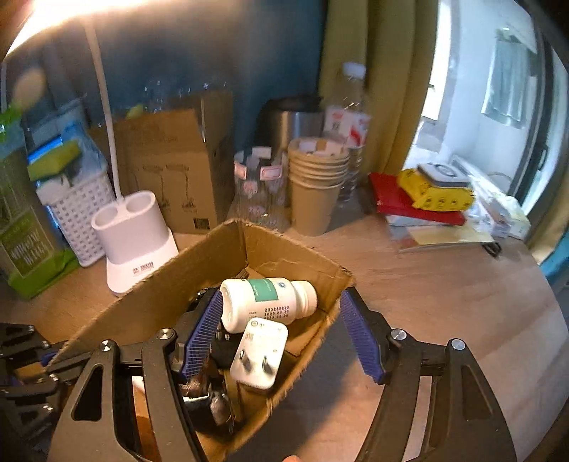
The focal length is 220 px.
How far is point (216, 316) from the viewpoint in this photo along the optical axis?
103mm

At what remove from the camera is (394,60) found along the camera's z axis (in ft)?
0.714

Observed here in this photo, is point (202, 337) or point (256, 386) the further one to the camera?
point (256, 386)

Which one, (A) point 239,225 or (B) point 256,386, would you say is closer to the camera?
(B) point 256,386

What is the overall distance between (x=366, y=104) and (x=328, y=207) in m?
0.167

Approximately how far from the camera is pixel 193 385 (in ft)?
0.311

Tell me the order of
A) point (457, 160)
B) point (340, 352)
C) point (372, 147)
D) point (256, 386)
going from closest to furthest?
point (256, 386), point (340, 352), point (372, 147), point (457, 160)

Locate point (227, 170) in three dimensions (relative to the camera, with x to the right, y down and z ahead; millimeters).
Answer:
(-77, -87, 297)

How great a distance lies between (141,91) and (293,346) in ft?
1.280

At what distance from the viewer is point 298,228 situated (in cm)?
29.6

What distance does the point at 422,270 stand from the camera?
0.246 metres

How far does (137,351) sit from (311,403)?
0.145 meters

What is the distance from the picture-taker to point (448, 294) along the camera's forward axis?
21.4 cm

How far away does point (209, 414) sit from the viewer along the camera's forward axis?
9.0 centimetres

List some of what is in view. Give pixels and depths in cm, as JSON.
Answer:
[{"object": "white plug adapter", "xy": [260, 354], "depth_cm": 12.1}, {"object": "open cardboard box", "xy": [178, 281], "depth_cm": 17.1}, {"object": "white pill bottle", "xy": [267, 300], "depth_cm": 15.5}]

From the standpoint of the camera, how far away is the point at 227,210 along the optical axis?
31.6 cm

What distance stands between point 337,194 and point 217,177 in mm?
147

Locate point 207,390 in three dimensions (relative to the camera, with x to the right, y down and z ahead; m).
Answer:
(-0.042, 0.089, 0.095)
